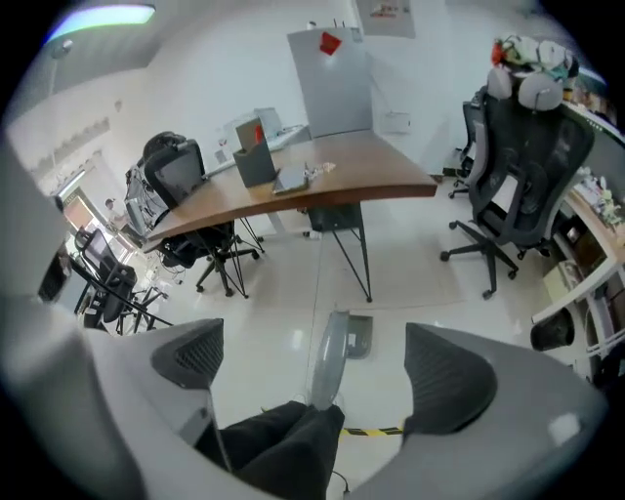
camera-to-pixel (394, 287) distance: 833 mm
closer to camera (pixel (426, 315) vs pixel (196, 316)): pixel (426, 315)
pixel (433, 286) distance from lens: 765 mm
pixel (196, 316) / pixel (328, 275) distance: 1125 mm
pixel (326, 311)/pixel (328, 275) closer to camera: pixel (326, 311)
